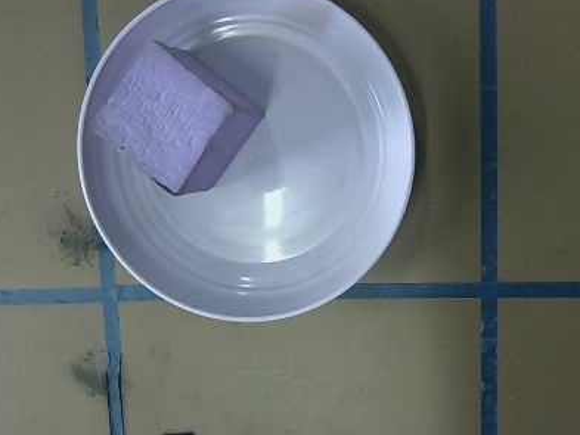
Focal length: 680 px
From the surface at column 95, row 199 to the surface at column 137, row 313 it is 8 centimetres.
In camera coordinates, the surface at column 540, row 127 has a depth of 39 centimetres.
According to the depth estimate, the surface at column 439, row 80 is 40 centimetres from the camera.
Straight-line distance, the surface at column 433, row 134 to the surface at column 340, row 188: 6 centimetres.
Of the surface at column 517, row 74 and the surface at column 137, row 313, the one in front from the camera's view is the surface at column 517, row 74.
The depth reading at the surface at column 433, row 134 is 40 centimetres.
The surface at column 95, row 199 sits 42 centimetres from the camera.
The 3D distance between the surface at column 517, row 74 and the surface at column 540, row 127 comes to 3 centimetres.
